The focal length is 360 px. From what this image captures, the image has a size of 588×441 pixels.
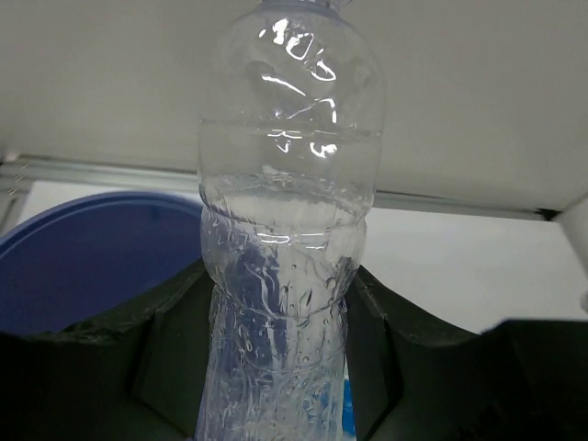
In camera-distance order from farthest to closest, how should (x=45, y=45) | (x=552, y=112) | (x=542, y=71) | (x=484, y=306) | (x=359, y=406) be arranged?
(x=484, y=306) > (x=552, y=112) > (x=542, y=71) > (x=45, y=45) > (x=359, y=406)

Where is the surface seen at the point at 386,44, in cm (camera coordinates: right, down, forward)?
(12.6, -24.5, 48.9)

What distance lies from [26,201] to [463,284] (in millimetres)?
789

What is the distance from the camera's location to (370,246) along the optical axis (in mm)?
688

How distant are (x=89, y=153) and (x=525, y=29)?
71.9 cm

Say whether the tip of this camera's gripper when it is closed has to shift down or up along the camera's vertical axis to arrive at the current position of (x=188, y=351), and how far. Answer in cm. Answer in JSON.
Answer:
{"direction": "down", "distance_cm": 2.1}

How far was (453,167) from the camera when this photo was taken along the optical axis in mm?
714

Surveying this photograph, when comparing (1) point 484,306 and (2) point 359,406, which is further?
(1) point 484,306

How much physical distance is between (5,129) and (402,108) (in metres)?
0.663

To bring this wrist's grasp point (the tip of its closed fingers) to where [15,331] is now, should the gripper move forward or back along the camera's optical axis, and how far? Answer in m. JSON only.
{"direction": "forward", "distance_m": 0.153}

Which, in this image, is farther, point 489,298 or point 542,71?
point 489,298

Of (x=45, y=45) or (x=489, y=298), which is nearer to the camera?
(x=45, y=45)

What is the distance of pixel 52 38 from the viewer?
1.543 ft

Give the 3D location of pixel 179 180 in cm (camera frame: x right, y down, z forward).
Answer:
(-21.3, -8.1, 67.2)

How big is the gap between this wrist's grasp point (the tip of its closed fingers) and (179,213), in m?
0.212

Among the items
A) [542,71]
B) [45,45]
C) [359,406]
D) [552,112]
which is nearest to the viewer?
[359,406]

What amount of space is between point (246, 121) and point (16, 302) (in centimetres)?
27.0

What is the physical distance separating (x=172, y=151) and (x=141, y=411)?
0.635 meters

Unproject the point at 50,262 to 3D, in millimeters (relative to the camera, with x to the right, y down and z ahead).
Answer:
(-213, 33, 312)

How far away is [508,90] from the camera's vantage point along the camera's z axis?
55.8 cm

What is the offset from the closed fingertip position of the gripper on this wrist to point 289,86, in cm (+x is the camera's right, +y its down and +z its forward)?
(0.4, -7.8, 1.2)

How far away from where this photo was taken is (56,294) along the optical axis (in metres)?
0.334

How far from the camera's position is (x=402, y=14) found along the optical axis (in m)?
0.455

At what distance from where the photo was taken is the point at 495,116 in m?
0.603

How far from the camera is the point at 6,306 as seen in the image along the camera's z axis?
288mm

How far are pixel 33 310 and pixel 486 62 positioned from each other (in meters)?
0.628

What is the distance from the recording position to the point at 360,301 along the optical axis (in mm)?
107
